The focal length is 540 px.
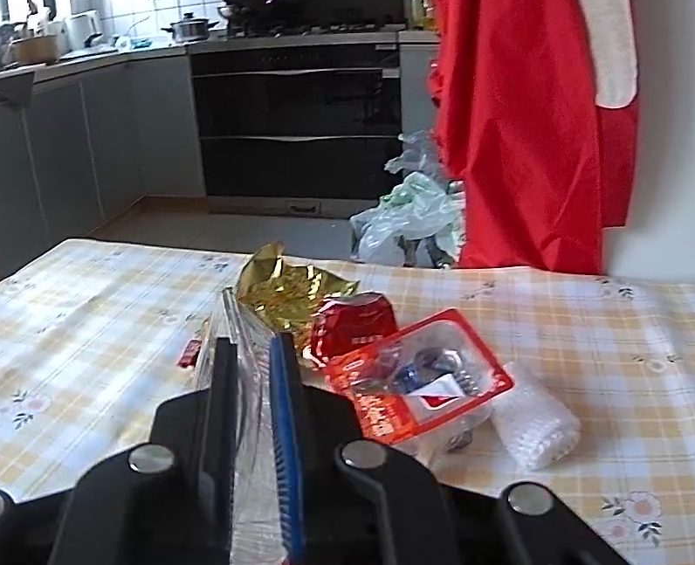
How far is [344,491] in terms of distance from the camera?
0.271 ft

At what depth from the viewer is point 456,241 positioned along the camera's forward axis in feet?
4.522

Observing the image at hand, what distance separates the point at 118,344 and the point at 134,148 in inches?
75.31

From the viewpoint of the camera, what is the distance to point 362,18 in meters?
2.310

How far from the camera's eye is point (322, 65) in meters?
2.039

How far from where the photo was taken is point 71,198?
1873mm

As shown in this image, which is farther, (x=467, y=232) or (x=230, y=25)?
(x=230, y=25)

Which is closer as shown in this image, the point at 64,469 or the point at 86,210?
the point at 64,469

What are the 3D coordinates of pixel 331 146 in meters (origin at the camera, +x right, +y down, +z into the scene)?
(-0.061, -0.566, 2.202)

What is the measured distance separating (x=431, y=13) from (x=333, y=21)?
571 millimetres

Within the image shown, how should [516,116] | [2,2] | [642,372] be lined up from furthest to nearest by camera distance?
[2,2] → [516,116] → [642,372]

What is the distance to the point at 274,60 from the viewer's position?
2.059 m

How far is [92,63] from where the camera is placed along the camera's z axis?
1854mm

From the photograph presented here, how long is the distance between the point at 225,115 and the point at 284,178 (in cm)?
37.8

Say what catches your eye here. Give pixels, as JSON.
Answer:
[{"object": "clear plastic tray", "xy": [242, 500]}]

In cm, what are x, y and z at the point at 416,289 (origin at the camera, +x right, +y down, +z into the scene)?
(9.9, 1.1, 77.4)

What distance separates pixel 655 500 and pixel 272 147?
82.40 inches

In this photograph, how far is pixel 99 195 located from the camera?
6.778 ft
